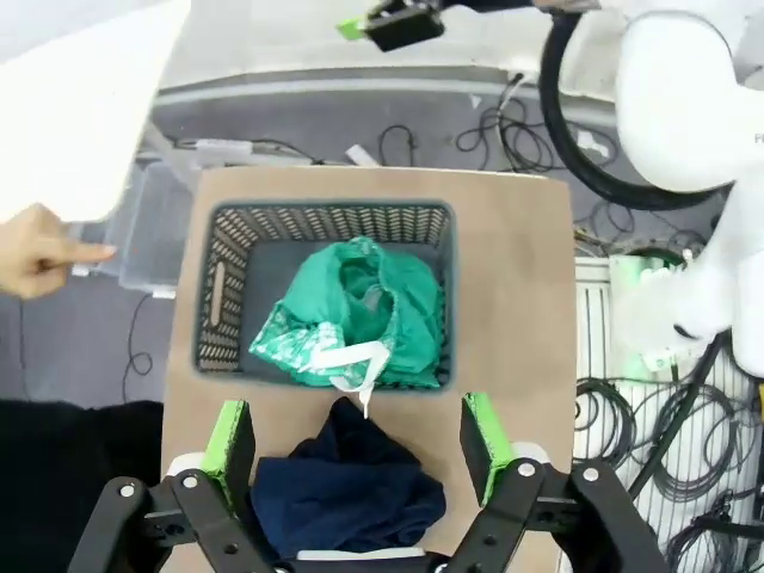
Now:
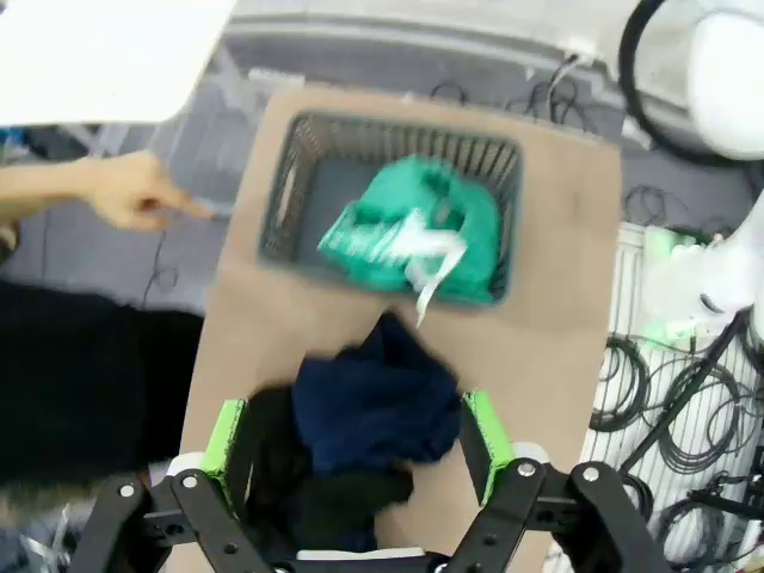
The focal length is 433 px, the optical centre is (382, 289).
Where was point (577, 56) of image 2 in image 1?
[521, 75]
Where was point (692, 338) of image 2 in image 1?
[674, 366]
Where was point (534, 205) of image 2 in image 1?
[479, 264]
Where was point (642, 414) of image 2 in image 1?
[631, 454]
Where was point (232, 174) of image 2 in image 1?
hidden
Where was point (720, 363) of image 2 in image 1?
[708, 382]
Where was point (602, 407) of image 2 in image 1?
[586, 455]
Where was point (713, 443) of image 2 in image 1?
[712, 464]
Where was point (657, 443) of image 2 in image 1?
[651, 478]
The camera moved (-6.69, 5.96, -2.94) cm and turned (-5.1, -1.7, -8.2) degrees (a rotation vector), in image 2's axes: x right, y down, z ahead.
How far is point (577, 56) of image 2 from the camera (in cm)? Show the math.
In image 1: (521, 75)
Lens distortion: too large to triangulate
Estimated depth ≈ 149.1 cm
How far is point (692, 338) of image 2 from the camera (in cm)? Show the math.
In image 1: (674, 366)
Lens distortion: too large to triangulate
Estimated depth ≈ 65.5 cm
